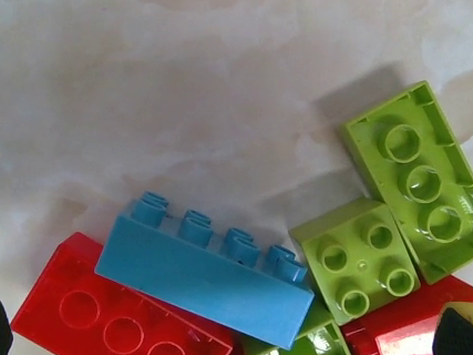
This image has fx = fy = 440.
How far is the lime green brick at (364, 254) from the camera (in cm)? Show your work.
True size: about 3.2 cm
Opposite edges: (314, 278), (403, 236)
Size in the image = sqrt((403 - 314)^2 + (278 - 236)^2) = 98 px
Distance from the camera = focal length * true size / size in the image = 440 * 3.2 / 98 = 14.4 cm
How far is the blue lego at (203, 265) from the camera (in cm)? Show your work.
True size: about 6.3 cm
Opposite edges: (113, 228), (308, 309)
Size in the image = sqrt((308 - 113)^2 + (309 - 228)^2) = 211 px
Distance from the camera = focal length * true size / size in the image = 440 * 6.3 / 211 = 13.1 cm
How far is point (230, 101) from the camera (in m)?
0.16
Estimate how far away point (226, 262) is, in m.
0.13
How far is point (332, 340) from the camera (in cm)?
14.4
